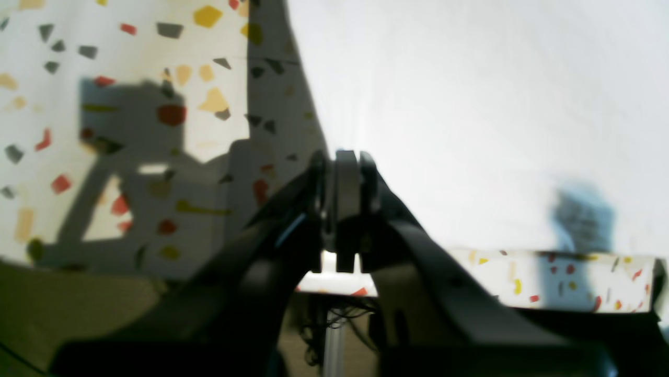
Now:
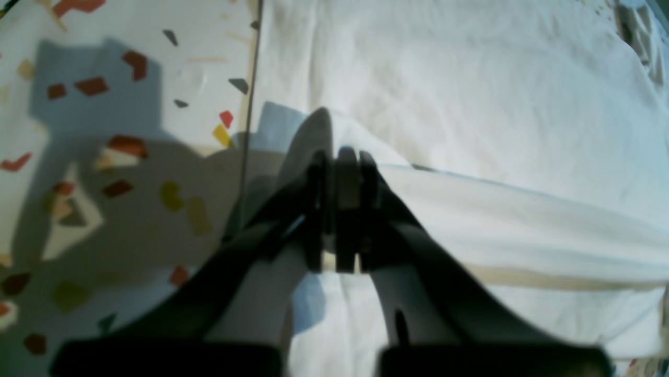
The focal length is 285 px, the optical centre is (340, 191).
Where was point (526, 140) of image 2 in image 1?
out of view
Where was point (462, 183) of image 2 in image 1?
out of view
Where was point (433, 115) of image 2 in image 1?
out of view
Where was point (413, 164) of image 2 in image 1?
out of view
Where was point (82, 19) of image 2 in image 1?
out of view
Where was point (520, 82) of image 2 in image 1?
out of view
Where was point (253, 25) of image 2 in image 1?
out of view
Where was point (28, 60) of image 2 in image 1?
out of view
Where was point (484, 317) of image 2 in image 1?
on the gripper
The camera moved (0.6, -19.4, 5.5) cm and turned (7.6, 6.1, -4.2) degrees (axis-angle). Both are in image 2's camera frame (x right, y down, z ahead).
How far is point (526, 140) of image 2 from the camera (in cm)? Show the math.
In image 1: out of view, so can't triangulate
Depth: about 22.6 cm
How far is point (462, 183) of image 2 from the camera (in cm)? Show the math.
In image 1: out of view, so can't triangulate
Depth: about 19.6 cm
